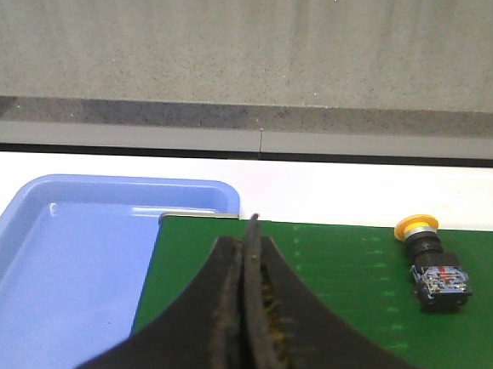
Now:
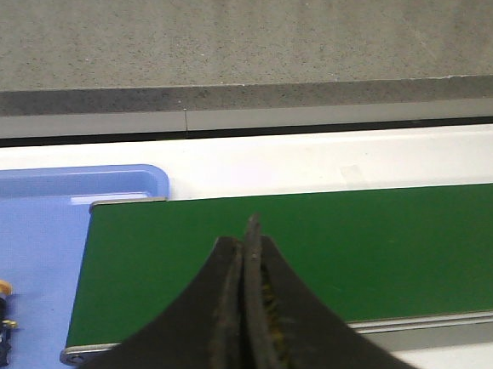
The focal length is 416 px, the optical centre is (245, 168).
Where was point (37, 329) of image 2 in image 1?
[93, 340]
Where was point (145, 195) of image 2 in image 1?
[213, 212]
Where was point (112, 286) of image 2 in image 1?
hidden
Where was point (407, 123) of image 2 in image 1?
out of view
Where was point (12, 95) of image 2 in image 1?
[97, 103]
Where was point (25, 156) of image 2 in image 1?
[101, 165]
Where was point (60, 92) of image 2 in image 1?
[142, 102]
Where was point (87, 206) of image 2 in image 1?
[155, 218]
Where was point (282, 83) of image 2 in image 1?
[368, 108]
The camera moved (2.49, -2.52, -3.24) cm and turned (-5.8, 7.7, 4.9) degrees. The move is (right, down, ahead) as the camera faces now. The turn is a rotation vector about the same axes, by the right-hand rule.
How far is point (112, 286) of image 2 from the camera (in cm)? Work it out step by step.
Same point in image 1: hidden, so can't triangulate
Estimated depth: about 37.7 cm
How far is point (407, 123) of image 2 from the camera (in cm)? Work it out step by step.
Same point in image 1: out of view, so can't triangulate
Estimated depth: about 67.0 cm
